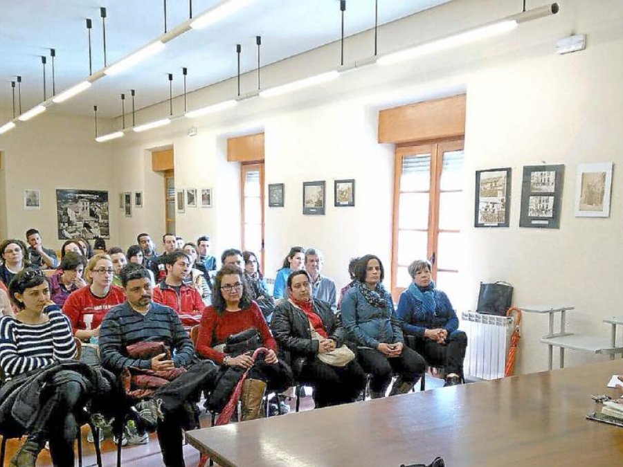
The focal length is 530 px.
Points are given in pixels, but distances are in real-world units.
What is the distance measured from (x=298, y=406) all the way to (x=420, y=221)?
8.40ft

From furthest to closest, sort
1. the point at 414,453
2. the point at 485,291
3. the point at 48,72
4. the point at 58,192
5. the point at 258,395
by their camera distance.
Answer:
the point at 58,192, the point at 48,72, the point at 485,291, the point at 258,395, the point at 414,453

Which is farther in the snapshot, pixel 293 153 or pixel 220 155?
pixel 220 155

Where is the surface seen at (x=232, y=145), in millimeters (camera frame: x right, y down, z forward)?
(-1202, -1357, 8338)

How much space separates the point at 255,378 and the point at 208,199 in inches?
223

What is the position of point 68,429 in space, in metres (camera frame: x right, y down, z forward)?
(-1.21, 0.99, 2.77)

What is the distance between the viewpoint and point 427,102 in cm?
533

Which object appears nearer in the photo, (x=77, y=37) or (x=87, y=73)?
(x=77, y=37)

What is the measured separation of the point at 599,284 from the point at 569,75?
1.61 m

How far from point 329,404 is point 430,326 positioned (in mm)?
1116

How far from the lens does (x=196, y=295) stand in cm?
441

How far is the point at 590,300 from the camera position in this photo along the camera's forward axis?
3.92m

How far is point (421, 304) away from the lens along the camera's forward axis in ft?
13.9

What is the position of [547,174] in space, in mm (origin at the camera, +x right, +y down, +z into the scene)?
(1896, -472, 4160)

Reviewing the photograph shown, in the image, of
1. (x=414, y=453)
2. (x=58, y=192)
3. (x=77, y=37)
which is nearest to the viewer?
(x=414, y=453)

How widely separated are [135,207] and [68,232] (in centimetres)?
154

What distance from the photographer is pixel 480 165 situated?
184 inches

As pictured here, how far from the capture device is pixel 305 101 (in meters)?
6.59

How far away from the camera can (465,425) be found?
5.92ft

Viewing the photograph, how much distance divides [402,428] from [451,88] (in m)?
3.85

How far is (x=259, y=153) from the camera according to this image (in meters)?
7.83

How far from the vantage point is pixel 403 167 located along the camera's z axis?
5.90 m

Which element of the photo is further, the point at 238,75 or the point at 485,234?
the point at 238,75
